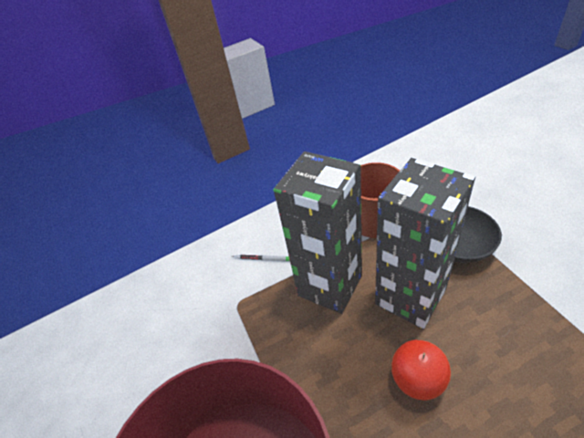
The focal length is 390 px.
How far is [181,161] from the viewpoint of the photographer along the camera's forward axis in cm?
191.7

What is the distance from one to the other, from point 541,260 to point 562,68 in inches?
22.47

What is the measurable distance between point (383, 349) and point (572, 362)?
0.210 m

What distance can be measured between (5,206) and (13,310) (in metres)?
0.683

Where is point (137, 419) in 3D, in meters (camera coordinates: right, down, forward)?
(-0.145, 0.187, 0.367)

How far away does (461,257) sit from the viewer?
20.78 inches

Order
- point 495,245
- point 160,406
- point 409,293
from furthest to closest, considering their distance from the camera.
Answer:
point 495,245 > point 409,293 > point 160,406

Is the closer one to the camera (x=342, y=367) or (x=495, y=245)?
(x=342, y=367)

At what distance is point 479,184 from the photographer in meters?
0.665

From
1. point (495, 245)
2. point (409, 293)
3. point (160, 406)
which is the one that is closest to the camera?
point (160, 406)

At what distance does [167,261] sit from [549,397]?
544 mm

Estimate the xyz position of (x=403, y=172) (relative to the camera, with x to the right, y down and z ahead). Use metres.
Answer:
(0.117, -0.049, 0.411)

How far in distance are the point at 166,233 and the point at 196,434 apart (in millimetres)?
1221

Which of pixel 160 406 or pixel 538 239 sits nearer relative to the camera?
pixel 160 406

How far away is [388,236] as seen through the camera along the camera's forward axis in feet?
1.382

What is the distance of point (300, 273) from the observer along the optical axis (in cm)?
50.9

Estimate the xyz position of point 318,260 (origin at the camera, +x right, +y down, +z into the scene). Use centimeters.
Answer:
(3.1, 4.9, 46.6)

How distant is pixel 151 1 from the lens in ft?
7.058

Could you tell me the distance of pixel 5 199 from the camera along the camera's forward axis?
189.7cm

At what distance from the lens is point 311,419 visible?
1.265ft

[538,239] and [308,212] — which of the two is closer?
[308,212]

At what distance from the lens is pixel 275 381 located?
0.393m

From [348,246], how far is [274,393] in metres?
0.182
